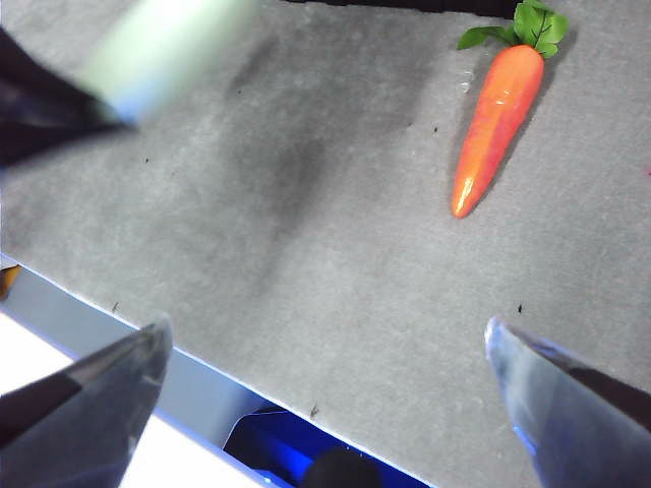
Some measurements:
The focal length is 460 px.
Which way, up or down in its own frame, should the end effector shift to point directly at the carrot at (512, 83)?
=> up
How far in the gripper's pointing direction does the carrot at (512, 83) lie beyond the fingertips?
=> around 9.7 in
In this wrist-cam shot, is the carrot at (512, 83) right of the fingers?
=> yes
